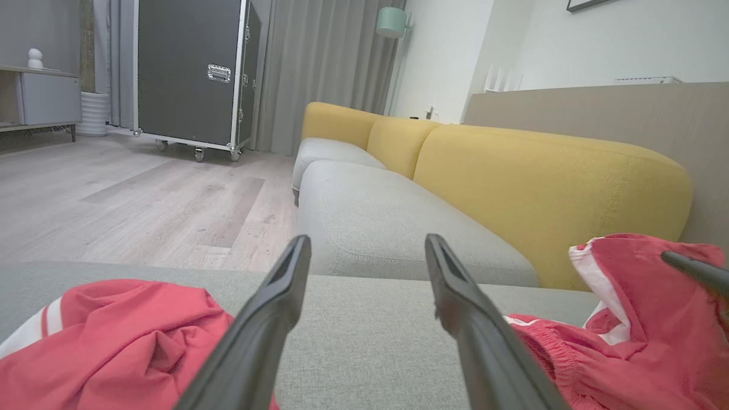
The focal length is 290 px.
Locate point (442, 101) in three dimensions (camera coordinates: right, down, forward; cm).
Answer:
(55.9, -73.9, 212.6)

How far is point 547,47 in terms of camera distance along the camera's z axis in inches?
63.78

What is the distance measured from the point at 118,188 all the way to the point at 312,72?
2353 mm

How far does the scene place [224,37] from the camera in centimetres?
209.7

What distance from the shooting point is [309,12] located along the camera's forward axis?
3114 mm

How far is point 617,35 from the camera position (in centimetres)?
123.6

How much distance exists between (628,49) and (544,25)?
1.964ft

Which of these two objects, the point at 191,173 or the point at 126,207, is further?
the point at 191,173

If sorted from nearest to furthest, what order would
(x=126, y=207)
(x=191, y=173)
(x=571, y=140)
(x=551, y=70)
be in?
(x=571, y=140) → (x=126, y=207) → (x=551, y=70) → (x=191, y=173)

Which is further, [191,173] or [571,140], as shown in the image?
[191,173]

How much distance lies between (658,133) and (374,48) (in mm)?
3049

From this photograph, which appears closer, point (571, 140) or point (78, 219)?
point (571, 140)

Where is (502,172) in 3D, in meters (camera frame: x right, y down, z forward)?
(0.462, -0.108, 0.982)

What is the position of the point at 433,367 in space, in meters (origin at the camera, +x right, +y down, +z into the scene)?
(0.064, 0.151, 0.261)

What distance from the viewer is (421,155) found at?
164.7 cm

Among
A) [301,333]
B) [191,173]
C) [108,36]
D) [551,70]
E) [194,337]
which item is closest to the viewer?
[194,337]

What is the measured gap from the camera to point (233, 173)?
2.190 meters

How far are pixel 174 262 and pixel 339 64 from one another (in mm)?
2939

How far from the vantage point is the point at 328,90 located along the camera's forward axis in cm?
335.2

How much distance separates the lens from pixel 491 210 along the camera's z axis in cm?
99.5

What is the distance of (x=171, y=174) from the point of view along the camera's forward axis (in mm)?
1881

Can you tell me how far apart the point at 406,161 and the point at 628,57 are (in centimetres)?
108.1

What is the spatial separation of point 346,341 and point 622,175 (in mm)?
737
